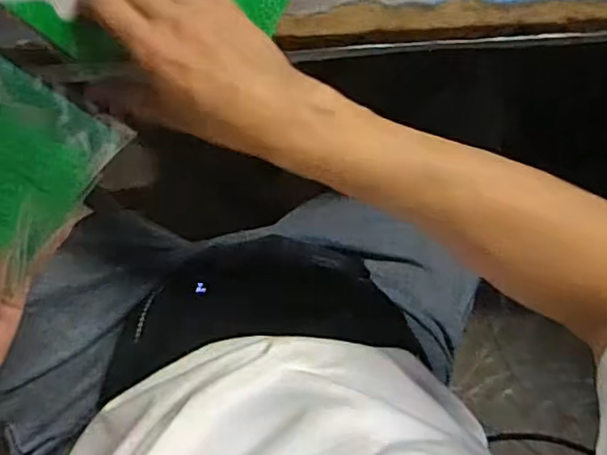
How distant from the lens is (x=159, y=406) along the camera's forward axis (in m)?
0.446

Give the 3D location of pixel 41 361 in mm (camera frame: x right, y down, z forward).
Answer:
(-195, 94, 471)

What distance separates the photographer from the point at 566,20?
1.417ft

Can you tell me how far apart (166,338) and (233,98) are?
263 millimetres

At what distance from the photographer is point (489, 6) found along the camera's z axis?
41.2cm

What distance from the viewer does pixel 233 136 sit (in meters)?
0.357

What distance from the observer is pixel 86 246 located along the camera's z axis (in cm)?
51.2

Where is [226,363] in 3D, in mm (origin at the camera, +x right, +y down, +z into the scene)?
(-56, 90, 454)

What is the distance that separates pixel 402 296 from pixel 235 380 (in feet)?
0.719

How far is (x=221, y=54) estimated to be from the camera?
1.120ft

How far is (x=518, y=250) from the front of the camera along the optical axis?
0.367 metres

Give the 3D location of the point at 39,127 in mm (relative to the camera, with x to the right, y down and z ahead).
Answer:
(-139, -54, 310)

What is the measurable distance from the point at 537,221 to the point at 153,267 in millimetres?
318

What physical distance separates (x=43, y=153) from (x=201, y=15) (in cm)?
12.1

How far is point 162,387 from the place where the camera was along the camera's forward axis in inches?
17.88

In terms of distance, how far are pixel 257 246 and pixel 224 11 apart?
0.247 m

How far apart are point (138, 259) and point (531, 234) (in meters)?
0.322

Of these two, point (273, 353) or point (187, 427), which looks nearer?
point (187, 427)

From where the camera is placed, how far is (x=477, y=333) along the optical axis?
1.259 m
